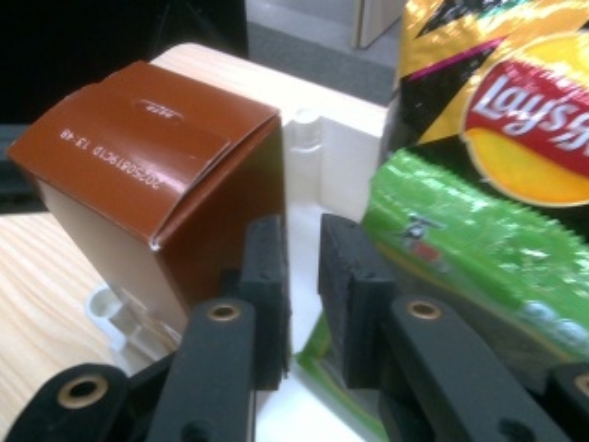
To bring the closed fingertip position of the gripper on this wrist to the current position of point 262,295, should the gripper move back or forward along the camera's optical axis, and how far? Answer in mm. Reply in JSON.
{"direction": "back", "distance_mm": 41}

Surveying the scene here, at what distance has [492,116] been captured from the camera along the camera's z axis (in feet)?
0.478

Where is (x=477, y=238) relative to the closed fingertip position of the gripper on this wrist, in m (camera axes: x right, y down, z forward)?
(0.063, -0.001, 0.032)

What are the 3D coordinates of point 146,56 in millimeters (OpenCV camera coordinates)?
(-468, -519, 1226)

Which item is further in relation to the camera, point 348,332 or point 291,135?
point 291,135

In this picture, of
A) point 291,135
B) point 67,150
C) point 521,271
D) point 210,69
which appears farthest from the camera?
point 210,69

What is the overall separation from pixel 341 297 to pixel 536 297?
0.285 ft

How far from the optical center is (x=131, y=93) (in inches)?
4.19

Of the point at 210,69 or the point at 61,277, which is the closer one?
the point at 61,277

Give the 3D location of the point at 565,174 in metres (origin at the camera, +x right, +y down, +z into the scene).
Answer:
(0.089, -0.015, 0.138)

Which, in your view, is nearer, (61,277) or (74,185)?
(74,185)

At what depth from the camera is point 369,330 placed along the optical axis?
0.077m

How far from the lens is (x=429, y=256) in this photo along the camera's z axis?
15.3 centimetres

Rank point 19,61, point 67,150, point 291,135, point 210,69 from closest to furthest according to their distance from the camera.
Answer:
1. point 67,150
2. point 291,135
3. point 210,69
4. point 19,61

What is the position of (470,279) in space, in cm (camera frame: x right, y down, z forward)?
(6.2, 2.1, 14.7)

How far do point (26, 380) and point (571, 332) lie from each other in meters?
0.291

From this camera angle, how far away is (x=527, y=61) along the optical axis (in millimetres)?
138

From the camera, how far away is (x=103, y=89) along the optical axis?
4.24 inches

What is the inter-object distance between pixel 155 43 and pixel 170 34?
0.304 feet

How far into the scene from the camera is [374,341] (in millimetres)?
78

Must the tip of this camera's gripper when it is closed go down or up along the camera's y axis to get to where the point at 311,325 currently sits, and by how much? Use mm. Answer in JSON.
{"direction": "down", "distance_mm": 61}

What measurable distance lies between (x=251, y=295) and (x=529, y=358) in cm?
12.7

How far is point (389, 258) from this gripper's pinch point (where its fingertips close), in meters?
0.066

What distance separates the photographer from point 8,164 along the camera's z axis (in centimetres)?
10.8

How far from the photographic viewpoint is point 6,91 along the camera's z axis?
90.5 centimetres

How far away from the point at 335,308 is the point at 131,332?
142 millimetres

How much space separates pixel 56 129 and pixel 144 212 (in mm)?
41
